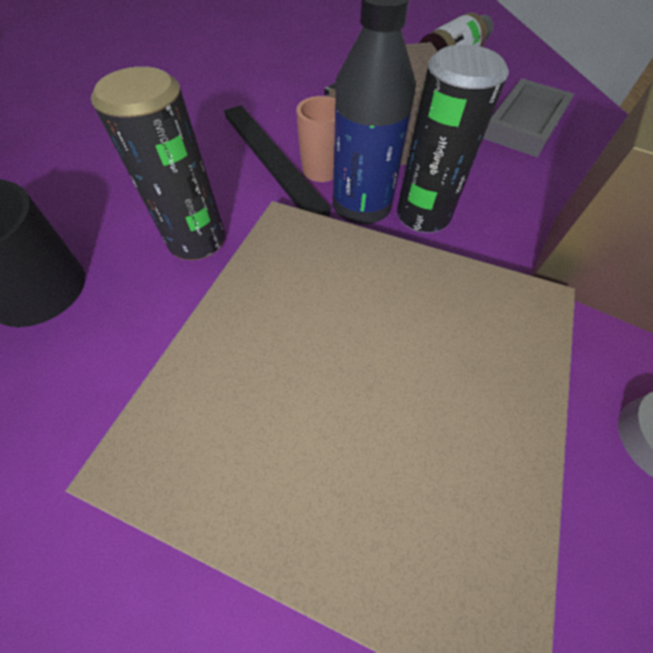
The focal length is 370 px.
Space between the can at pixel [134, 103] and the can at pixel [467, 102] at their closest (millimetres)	164
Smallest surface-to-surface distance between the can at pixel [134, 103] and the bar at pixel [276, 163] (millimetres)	75
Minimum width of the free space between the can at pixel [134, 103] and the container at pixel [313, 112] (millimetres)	106
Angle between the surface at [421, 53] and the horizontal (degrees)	0
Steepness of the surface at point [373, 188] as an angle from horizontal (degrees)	90
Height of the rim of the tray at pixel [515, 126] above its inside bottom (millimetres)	12
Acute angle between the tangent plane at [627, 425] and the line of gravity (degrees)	0
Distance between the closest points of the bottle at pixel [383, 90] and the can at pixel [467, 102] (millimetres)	5
